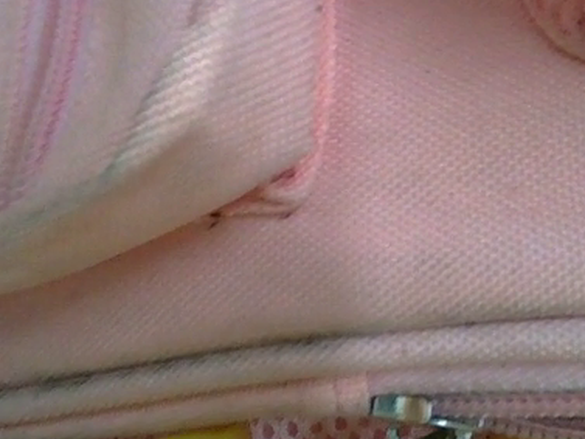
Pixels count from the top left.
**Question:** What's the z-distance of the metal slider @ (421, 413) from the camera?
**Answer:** Roughly 2.6 in from the viewpoint.

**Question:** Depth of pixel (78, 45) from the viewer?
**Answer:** Close to 2.9 in.

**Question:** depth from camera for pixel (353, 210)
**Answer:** It's roughly 2.7 in from the lens.

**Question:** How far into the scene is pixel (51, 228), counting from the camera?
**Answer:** The camera is 2.7 in from pixel (51, 228).

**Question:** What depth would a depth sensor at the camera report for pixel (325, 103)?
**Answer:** That's 2.7 in.

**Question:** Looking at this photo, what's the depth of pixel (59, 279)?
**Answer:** Close to 3.0 in.

